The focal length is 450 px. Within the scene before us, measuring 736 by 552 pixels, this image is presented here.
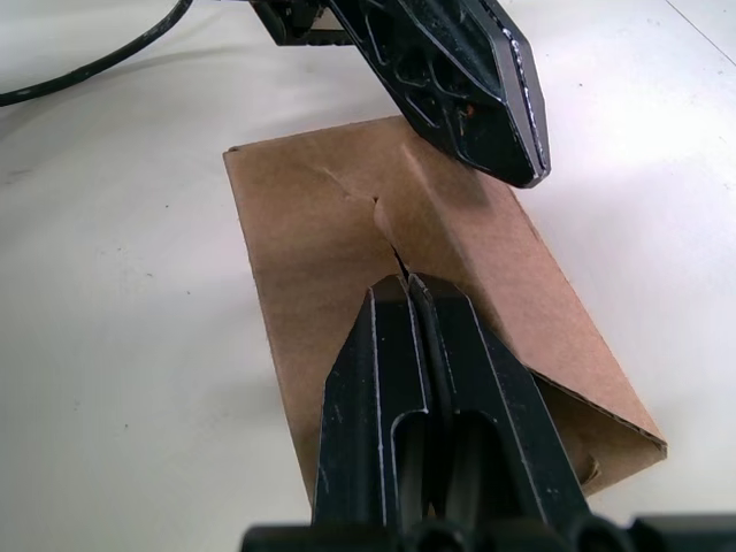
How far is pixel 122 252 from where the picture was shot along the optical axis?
157mm

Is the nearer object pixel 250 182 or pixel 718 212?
pixel 250 182

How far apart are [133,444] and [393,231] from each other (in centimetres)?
9.6

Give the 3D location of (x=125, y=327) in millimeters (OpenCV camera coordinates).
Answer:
(-78, 18, 144)

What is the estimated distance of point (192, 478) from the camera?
12.4 cm

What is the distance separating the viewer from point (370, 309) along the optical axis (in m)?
0.080

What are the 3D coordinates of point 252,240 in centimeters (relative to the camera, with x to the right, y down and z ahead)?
(-2.9, -0.8, 11.2)

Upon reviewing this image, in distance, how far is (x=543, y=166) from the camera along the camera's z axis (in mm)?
104

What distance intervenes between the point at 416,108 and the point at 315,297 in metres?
0.055

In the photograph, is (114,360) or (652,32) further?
(652,32)

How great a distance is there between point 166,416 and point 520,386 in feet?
0.356

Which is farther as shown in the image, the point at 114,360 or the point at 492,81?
the point at 114,360

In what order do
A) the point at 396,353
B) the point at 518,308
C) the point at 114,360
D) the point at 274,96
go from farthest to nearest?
the point at 274,96 → the point at 114,360 → the point at 518,308 → the point at 396,353

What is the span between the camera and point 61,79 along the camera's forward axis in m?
0.192

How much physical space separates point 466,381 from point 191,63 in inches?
7.73

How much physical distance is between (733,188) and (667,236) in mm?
44

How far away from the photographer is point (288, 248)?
111 millimetres

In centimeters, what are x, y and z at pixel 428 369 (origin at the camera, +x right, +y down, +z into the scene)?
(0.9, 1.5, 6.9)

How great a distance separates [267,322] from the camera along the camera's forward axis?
10.3 centimetres

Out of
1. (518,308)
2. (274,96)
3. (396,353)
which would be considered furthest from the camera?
(274,96)

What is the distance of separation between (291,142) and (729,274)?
163 mm

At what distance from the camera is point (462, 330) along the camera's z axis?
76mm

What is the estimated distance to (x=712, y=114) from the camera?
0.204 m
